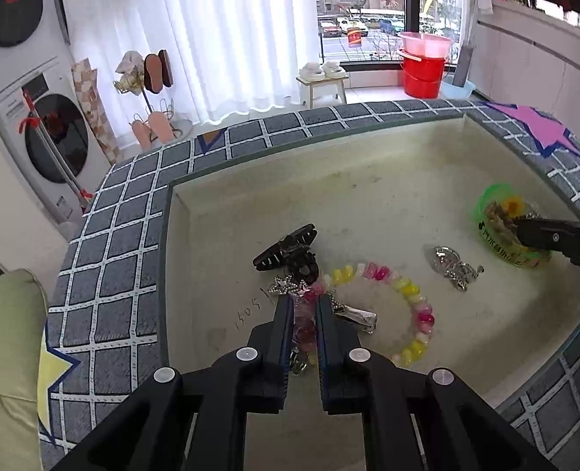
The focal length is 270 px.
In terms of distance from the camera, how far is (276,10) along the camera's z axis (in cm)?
114.4

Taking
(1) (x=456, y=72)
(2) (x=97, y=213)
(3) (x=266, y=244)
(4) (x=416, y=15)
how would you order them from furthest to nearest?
(1) (x=456, y=72), (4) (x=416, y=15), (2) (x=97, y=213), (3) (x=266, y=244)

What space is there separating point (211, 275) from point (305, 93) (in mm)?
1592

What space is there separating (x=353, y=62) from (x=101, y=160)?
1.79 m

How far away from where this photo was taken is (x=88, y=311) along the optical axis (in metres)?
0.17

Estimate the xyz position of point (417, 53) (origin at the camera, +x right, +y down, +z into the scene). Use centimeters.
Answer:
(79.3, -116.2, 127.1)

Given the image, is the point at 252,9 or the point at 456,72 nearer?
the point at 252,9

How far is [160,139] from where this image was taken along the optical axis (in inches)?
57.40

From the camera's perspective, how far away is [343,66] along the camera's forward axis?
155.8 cm

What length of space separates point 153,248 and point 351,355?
0.18 m

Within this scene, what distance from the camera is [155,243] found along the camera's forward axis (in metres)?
0.20

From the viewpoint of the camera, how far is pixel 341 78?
136.7cm

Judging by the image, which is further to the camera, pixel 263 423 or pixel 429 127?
pixel 429 127

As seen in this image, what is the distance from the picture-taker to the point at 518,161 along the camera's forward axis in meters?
0.17

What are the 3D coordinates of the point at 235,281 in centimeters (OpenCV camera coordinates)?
(-3.4, 2.9, 16.3)

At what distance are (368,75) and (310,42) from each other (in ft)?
1.70

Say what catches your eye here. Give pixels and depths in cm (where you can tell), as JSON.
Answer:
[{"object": "pale cushion", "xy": [2, 327]}, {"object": "beige tray", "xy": [345, 180], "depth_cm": 20.8}, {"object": "red bucket", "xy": [424, 71], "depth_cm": 134.5}]

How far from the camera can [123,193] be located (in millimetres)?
258
